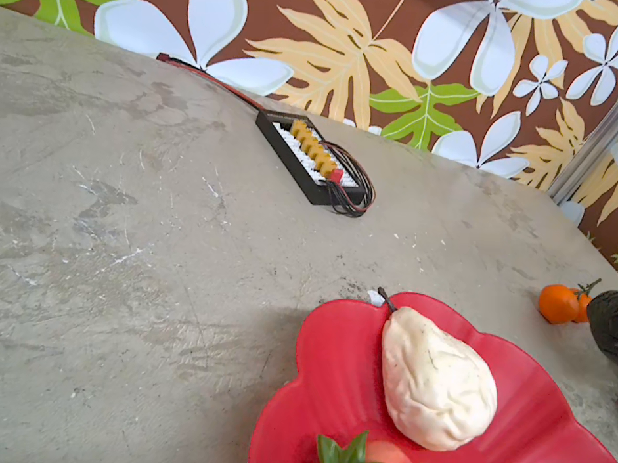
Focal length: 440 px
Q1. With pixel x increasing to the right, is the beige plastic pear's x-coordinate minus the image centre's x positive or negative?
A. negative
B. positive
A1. B.

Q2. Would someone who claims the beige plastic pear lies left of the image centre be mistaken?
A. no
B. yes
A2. B.

